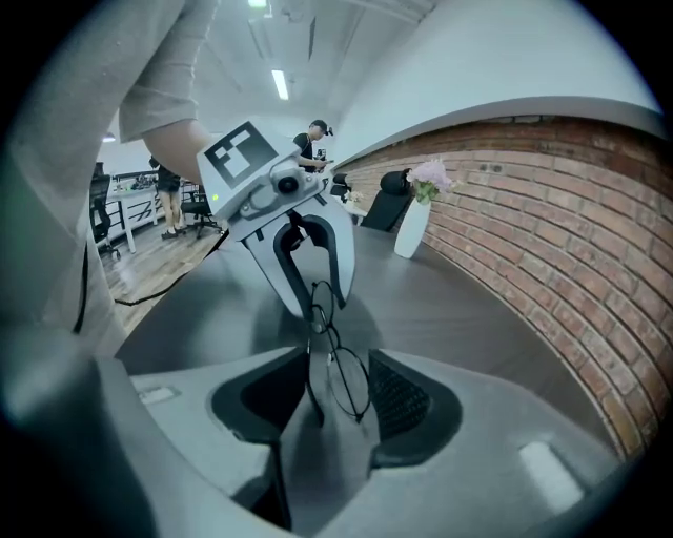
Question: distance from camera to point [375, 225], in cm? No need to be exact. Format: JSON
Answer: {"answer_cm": 110}

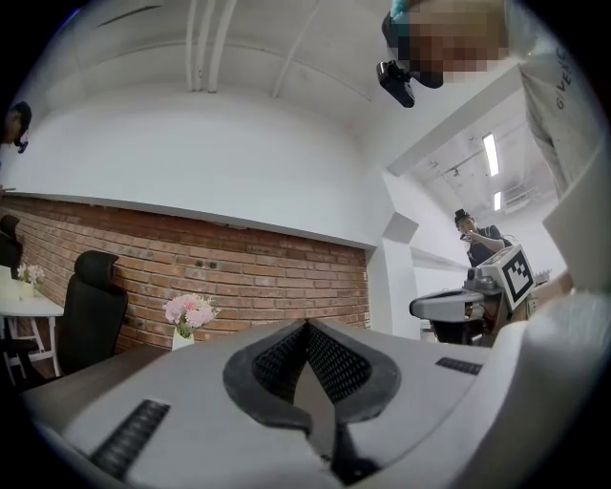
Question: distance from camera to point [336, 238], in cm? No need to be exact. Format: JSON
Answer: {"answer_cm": 94}

